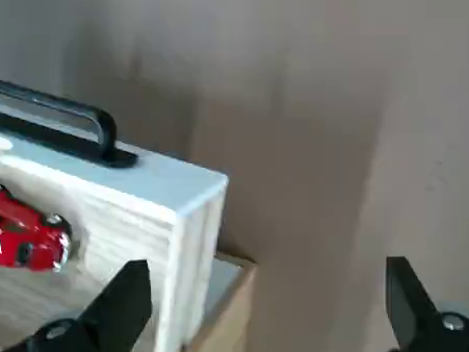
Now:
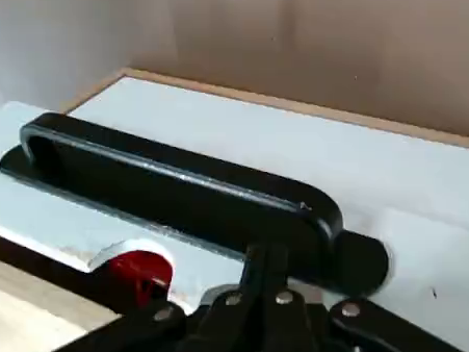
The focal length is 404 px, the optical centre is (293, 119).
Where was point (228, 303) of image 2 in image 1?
on the gripper
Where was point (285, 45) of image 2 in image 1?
hidden
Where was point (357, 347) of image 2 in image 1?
on the gripper
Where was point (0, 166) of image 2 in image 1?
out of view
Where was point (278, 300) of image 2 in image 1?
on the gripper
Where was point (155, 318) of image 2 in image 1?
on the gripper
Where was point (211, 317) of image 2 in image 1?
on the gripper
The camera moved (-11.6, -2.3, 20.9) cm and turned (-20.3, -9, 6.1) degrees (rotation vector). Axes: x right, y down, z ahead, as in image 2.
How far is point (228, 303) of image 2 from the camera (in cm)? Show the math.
Match in image 1: it moves with the camera, so can't triangulate
Estimated depth ~ 10.6 cm
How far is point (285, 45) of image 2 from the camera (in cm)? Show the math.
Match in image 1: hidden, so can't triangulate
Estimated depth ~ 30.4 cm
